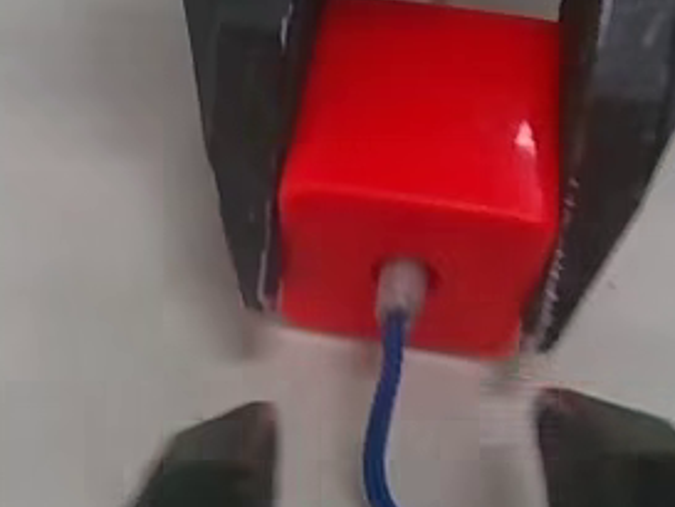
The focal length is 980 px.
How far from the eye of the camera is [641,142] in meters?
0.096

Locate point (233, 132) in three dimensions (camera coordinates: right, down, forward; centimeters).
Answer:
(-1.1, -1.2, 10.1)

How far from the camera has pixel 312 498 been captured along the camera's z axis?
10.7 centimetres

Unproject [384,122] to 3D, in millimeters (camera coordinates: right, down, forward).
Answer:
(5, -13, 103)

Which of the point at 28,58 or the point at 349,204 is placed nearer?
the point at 349,204

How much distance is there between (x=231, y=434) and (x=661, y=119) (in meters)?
0.051

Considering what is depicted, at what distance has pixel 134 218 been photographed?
12.7 cm

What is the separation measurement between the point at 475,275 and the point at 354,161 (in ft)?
0.058

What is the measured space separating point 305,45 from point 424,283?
2.8 cm

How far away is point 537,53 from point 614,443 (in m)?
0.045

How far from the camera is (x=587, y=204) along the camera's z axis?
9.9 centimetres

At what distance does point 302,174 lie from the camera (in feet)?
0.325

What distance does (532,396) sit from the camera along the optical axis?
11.6 centimetres

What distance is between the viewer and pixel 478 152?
0.100 metres

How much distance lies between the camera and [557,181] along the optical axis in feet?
0.329

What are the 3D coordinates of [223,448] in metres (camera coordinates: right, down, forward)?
(-0.010, 0.017, 0.083)

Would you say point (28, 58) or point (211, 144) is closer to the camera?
point (211, 144)

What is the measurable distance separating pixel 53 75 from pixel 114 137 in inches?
0.57

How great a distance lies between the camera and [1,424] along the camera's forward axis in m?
0.111

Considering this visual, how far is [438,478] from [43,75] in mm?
80
